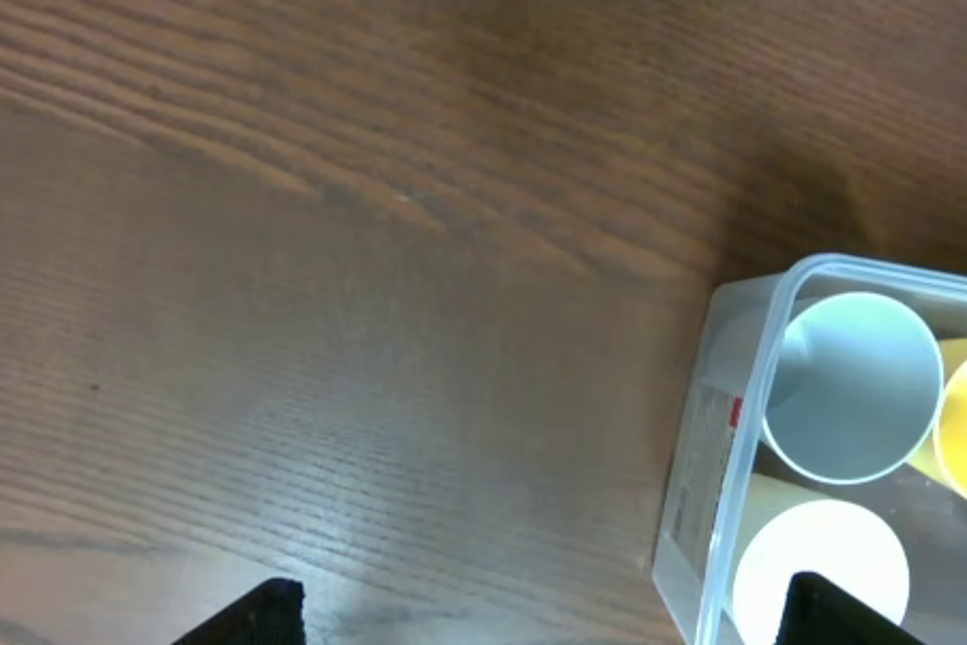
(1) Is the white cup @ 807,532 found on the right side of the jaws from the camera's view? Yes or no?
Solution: Yes
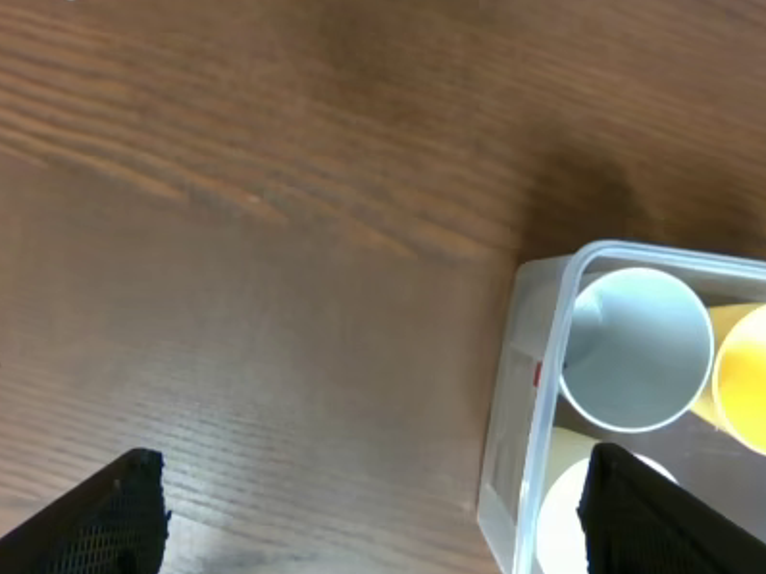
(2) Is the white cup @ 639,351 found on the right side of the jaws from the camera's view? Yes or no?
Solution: Yes
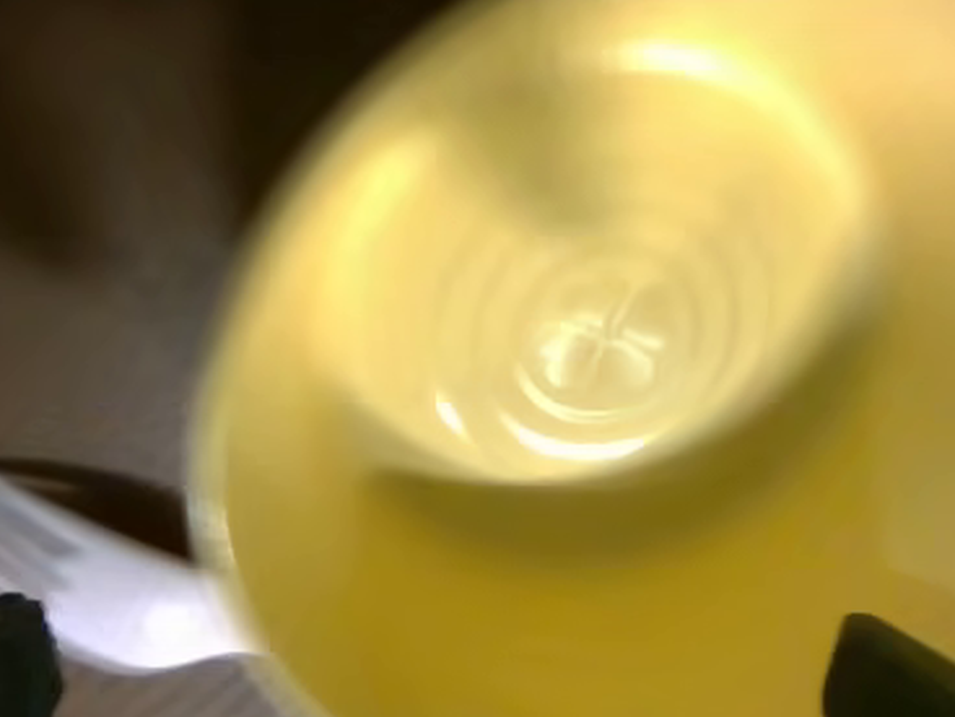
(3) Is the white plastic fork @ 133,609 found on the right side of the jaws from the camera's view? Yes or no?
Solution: No
